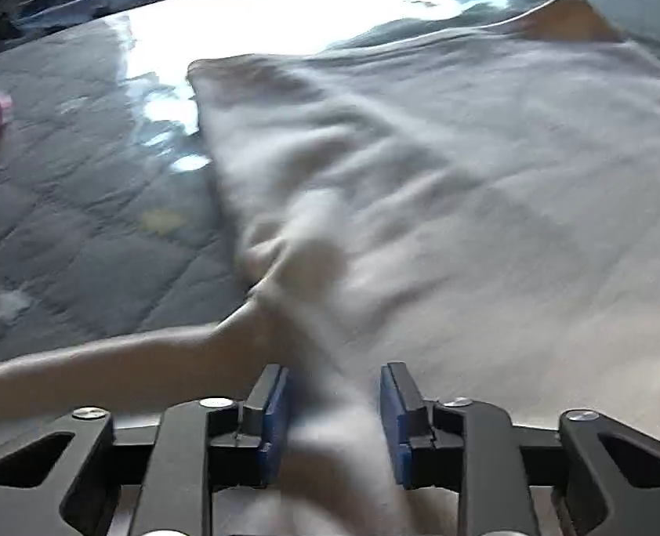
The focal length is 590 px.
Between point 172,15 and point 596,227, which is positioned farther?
point 172,15

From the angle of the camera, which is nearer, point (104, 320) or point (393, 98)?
point (104, 320)

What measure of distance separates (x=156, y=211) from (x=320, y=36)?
0.195m

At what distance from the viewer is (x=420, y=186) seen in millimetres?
246

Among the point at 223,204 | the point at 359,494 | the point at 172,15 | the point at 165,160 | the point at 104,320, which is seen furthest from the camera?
the point at 172,15

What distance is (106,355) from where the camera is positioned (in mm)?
183

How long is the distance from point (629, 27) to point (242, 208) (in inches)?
12.69

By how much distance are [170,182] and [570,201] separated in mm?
185

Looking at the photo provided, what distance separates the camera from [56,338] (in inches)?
8.24

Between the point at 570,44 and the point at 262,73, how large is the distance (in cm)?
19.9

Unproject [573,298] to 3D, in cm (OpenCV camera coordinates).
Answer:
(8.5, 1.1, 19.3)

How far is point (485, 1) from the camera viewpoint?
0.400 m

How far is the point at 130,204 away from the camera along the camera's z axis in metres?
0.265

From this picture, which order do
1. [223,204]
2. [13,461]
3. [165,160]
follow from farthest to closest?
1. [165,160]
2. [223,204]
3. [13,461]

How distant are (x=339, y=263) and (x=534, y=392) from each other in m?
0.083

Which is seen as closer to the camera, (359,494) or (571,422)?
(571,422)

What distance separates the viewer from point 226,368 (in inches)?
6.95

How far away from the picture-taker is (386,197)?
243 mm

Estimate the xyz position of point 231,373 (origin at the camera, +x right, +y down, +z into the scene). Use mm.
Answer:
(-30, 33, 176)

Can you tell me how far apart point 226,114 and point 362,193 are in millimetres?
93

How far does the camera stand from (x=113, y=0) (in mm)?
1339

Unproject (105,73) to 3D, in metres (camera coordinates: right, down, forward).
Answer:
(-0.163, -0.139, 0.383)

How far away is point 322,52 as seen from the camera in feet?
1.134
